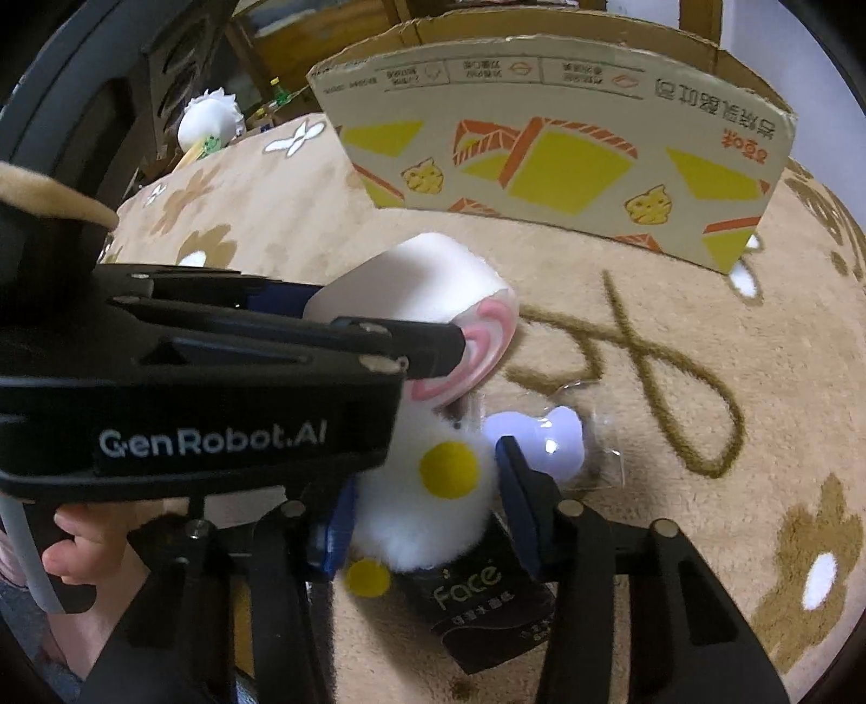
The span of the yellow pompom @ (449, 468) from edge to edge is 1.9 centimeters.
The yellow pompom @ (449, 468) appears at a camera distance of 10.2 centimeters.
